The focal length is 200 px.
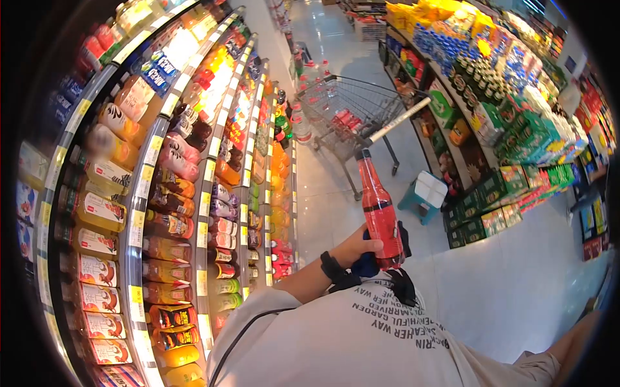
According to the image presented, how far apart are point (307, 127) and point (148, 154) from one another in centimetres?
150.1

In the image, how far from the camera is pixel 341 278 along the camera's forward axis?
0.402 metres

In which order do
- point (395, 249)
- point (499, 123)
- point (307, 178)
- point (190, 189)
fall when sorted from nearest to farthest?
point (395, 249) → point (190, 189) → point (499, 123) → point (307, 178)

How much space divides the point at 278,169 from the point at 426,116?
4.751 feet

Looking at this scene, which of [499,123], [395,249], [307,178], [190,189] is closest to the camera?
[395,249]

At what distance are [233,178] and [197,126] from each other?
0.308 metres

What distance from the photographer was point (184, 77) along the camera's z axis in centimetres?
45.9

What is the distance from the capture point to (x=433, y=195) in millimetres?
1234

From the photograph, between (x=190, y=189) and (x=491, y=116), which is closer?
(x=190, y=189)

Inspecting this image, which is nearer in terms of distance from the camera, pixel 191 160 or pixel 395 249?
pixel 395 249

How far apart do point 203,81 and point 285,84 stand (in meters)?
1.128

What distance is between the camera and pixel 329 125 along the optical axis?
1.442 meters

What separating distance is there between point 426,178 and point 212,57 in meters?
1.501

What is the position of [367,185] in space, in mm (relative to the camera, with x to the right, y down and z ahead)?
(86, -23, 351)

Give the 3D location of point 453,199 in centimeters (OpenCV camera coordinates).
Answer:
(101.3, 1.0, 125.7)

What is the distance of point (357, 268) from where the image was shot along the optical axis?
38.9 centimetres

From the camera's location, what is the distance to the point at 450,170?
129.6cm

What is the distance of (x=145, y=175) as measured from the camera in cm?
34.1

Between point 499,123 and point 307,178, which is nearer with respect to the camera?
point 499,123

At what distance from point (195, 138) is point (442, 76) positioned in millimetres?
1479

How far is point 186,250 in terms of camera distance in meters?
0.504

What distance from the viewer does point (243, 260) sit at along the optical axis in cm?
78.2

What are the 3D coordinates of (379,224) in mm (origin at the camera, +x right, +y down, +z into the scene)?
(105, 46, 337)
